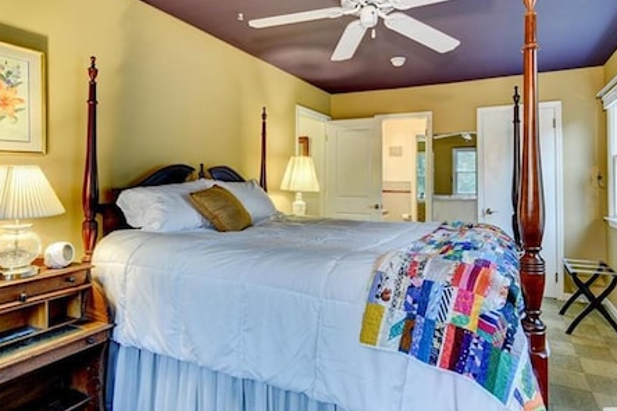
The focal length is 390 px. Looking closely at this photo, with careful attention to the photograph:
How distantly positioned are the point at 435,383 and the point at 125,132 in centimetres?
238

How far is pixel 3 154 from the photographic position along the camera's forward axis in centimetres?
205

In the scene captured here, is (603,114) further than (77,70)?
Yes

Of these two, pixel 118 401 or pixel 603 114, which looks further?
pixel 603 114

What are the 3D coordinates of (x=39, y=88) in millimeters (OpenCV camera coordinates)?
(-1434, -639, 2157)

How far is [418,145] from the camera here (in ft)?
17.3

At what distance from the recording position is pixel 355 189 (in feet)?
16.8

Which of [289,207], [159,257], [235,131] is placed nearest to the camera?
[159,257]

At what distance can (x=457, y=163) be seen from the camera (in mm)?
4633

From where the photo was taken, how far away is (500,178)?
439cm

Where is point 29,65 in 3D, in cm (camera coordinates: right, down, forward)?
(-145, -74, 210)

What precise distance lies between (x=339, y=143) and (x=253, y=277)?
12.5 ft

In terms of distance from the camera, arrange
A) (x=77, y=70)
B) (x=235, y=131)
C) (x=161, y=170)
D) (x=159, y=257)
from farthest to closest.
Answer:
1. (x=235, y=131)
2. (x=161, y=170)
3. (x=77, y=70)
4. (x=159, y=257)

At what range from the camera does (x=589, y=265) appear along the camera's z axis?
3597mm

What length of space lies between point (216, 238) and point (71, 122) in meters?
1.11

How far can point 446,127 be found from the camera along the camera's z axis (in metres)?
4.69

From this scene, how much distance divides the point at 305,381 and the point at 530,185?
110 centimetres

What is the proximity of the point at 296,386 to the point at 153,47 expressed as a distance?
245 centimetres

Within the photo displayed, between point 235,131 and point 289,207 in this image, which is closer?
point 235,131

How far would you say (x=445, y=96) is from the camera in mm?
4690

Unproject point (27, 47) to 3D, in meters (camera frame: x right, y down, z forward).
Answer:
(-1.47, -0.84, 2.10)

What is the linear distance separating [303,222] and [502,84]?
10.2 feet

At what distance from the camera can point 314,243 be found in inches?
79.3
